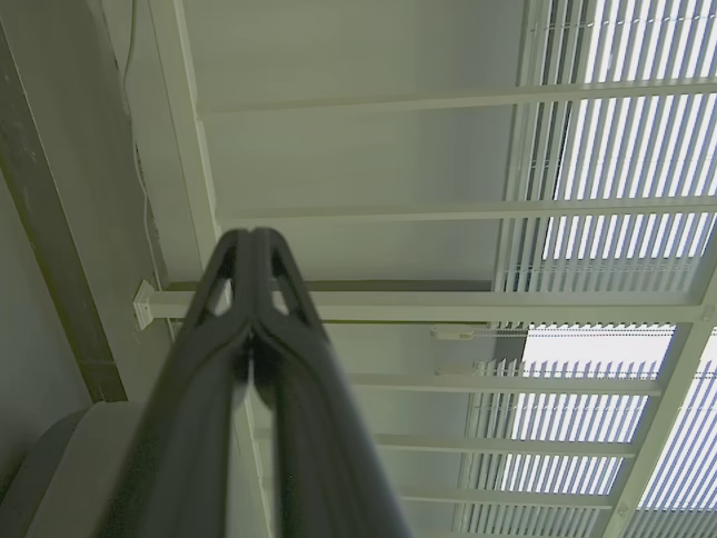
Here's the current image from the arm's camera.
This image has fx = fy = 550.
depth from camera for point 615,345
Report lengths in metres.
1.189 m
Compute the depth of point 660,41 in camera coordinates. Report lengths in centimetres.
90.3 cm
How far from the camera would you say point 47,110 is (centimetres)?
66.4 cm
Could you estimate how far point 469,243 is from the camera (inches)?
44.9 in
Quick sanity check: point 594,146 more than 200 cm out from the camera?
No
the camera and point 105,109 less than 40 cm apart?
No
